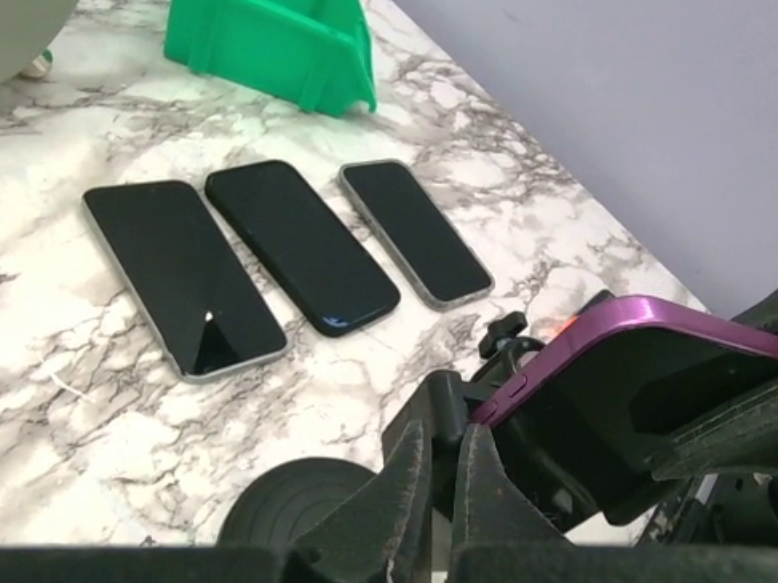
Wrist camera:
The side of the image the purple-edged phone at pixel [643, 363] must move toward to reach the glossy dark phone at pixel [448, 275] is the left.
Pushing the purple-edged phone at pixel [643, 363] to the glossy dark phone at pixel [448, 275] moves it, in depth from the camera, farther
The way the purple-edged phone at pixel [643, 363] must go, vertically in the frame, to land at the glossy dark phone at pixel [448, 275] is up.
